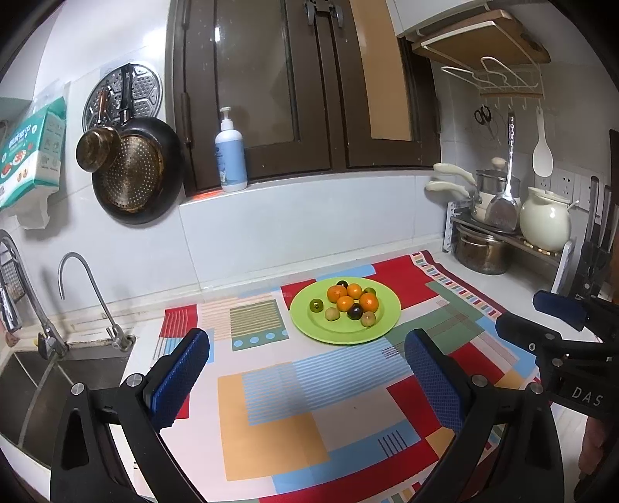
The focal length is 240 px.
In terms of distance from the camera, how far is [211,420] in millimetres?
261

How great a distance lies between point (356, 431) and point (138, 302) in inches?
21.53

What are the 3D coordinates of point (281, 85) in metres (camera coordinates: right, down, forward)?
(-0.060, -0.428, 0.457)

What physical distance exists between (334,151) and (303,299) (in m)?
0.369

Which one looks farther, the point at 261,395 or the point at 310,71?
the point at 310,71

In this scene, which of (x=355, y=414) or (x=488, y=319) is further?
(x=488, y=319)

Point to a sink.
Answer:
(58, 379)

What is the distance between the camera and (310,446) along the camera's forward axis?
22.7cm

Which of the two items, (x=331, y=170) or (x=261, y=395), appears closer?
(x=261, y=395)

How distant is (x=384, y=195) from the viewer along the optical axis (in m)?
0.562

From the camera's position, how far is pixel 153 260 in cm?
45.9

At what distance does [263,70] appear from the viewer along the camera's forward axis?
16.87 inches

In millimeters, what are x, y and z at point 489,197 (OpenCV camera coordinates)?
(479, -171, 472)

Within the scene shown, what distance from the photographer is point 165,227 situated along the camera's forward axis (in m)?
0.442

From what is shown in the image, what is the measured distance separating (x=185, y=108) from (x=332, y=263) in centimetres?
51.5

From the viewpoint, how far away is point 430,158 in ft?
2.068

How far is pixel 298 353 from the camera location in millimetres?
383

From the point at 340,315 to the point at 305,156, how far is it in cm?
37.6
